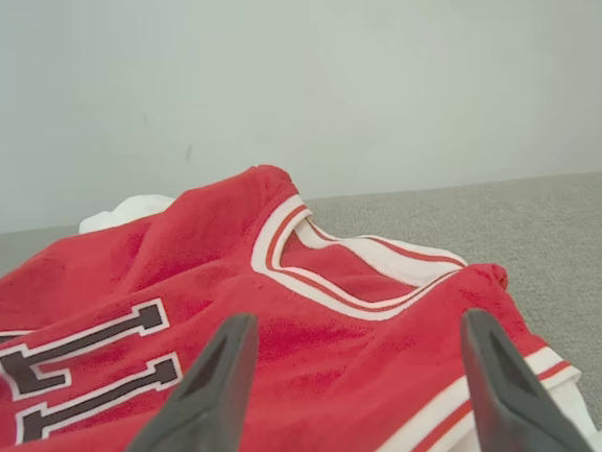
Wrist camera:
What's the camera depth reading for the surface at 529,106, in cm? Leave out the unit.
52.3

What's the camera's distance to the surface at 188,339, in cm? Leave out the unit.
21.7

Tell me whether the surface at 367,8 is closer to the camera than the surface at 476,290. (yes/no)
no

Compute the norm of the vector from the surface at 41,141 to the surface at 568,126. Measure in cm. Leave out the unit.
54.3

